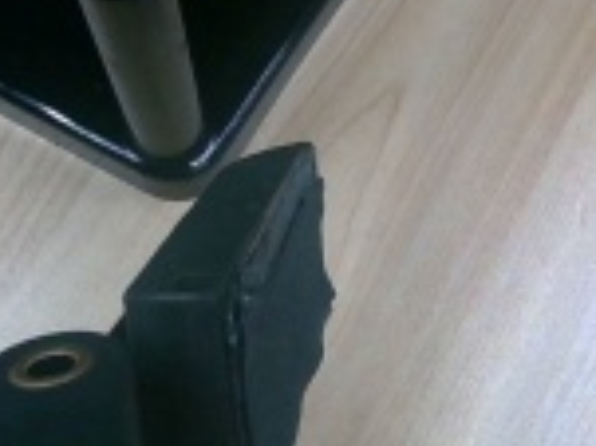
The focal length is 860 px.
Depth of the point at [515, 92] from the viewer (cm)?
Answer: 21.8 cm.
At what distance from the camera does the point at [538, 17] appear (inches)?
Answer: 8.9 in.
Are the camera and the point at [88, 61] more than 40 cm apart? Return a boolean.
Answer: False
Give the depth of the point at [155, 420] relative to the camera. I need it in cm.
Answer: 8.2 cm.
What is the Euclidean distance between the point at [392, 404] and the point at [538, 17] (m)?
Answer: 0.111 m.
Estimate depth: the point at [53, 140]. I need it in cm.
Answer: 21.2 cm.
